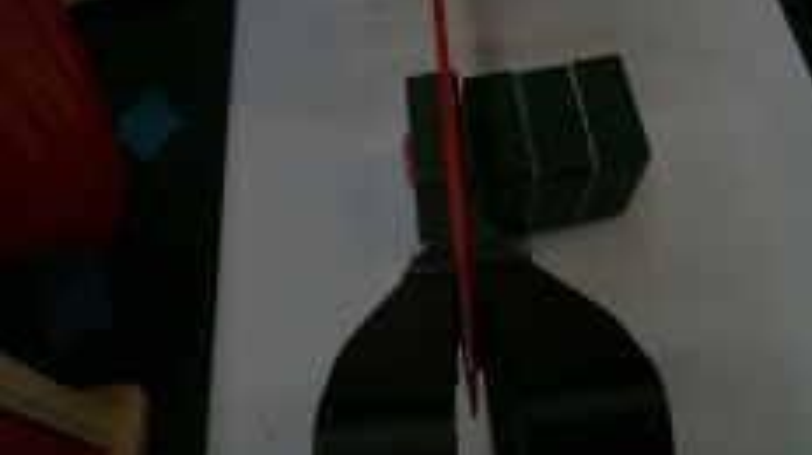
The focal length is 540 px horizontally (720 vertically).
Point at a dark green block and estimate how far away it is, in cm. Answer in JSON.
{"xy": [621, 145], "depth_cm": 19.9}
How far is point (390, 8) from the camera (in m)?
0.277
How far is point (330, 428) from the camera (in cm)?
7.2
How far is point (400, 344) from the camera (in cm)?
8.5
